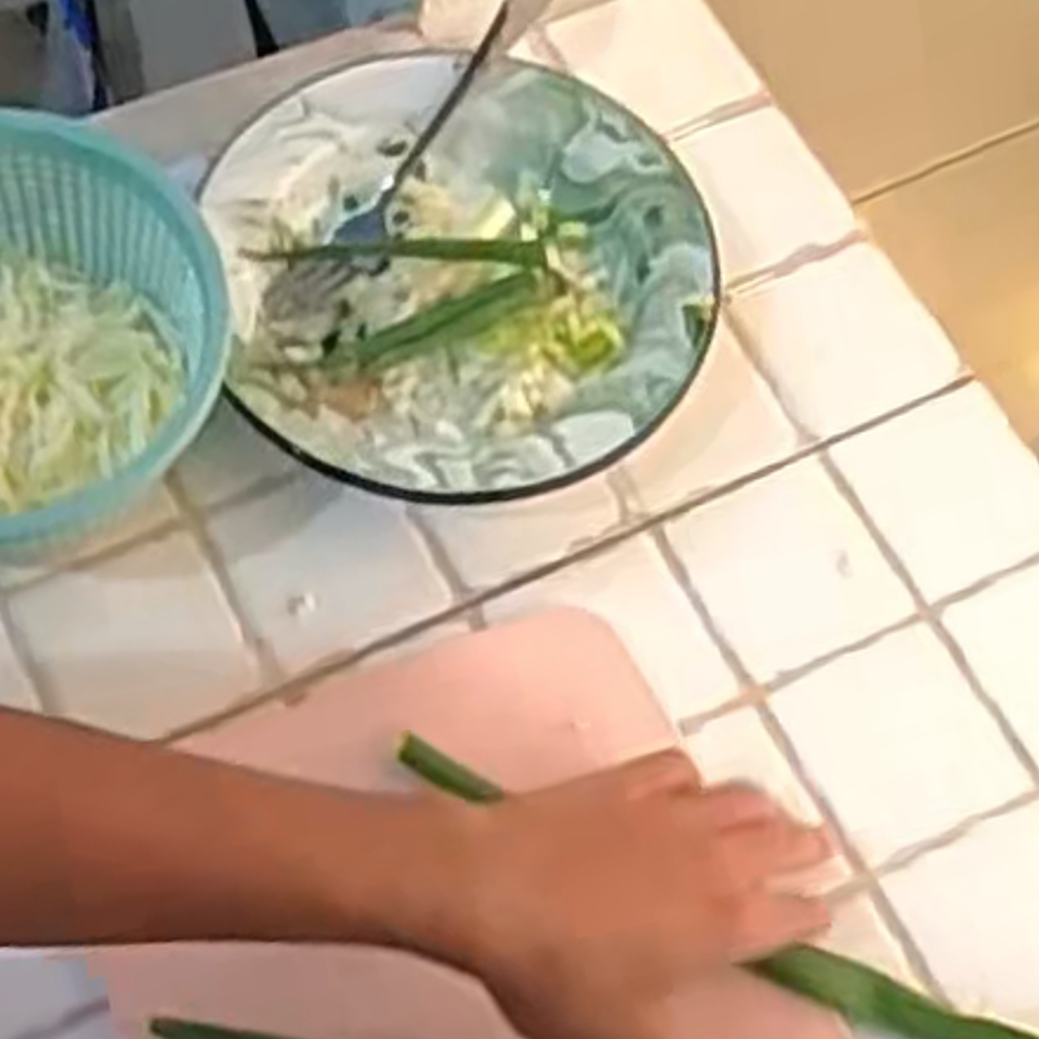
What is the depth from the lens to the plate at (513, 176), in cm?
64.4
